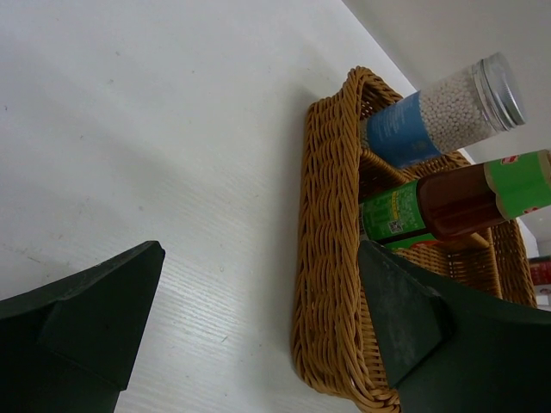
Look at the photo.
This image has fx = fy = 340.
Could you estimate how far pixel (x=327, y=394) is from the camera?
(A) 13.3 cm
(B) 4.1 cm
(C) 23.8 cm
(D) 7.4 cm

C

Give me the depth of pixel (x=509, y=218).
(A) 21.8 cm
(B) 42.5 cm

A

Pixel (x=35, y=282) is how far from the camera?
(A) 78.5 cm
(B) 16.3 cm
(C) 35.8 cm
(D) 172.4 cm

B

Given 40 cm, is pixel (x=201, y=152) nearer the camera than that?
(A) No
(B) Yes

B

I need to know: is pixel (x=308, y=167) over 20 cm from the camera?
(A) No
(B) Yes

B

